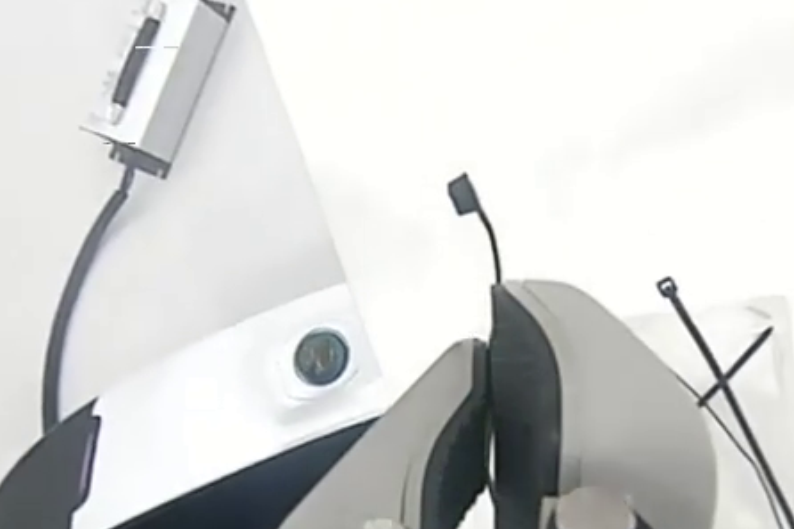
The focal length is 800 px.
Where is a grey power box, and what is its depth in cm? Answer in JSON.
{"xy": [171, 45], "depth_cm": 119.4}
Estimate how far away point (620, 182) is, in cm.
27.4
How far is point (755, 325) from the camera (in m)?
0.25
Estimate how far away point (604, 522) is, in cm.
8.8
